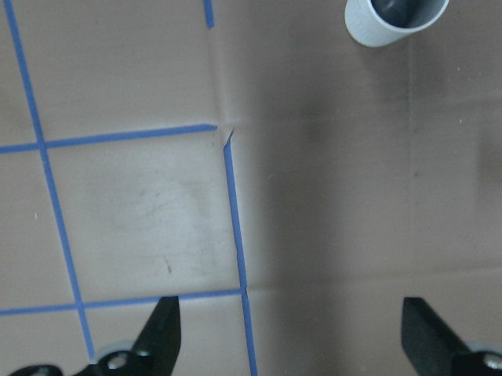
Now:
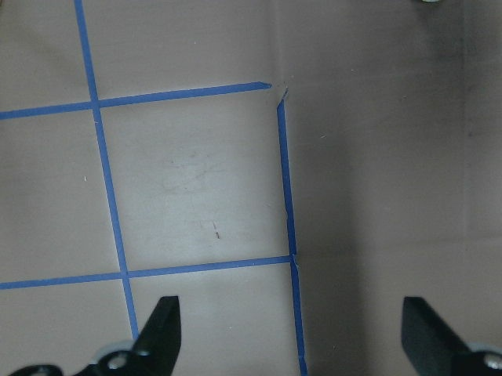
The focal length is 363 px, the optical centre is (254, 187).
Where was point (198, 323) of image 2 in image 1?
hidden
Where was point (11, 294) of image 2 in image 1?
out of view
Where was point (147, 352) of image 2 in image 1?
on the gripper
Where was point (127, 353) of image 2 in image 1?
on the gripper
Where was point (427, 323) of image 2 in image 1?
on the gripper
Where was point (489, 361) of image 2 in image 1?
on the gripper
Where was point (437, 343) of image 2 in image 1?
on the gripper
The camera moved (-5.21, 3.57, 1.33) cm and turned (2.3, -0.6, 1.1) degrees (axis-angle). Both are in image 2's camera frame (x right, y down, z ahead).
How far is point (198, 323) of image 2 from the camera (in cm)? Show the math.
Match in image 1: hidden, so can't triangulate
Depth by eye ~ 54.2 cm
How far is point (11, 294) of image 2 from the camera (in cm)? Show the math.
Match in image 1: out of view, so can't triangulate
Depth by eye ~ 53.5 cm
